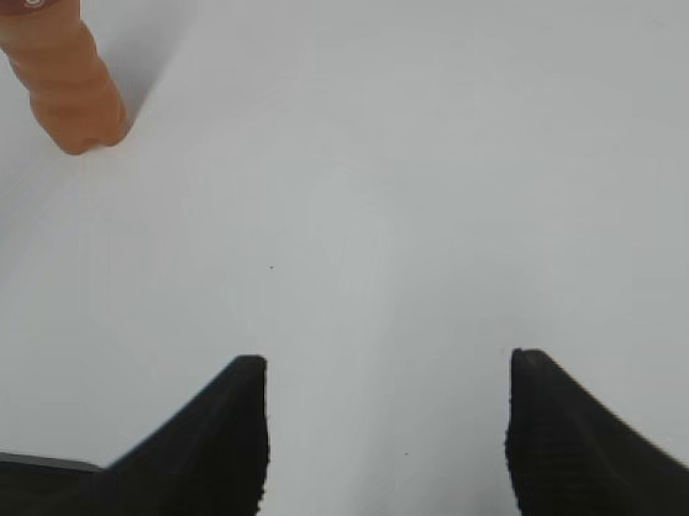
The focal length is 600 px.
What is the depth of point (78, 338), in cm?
36.7
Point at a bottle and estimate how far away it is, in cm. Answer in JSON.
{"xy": [68, 87], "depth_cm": 41.4}
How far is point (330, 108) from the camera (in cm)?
50.2
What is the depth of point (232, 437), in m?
0.094
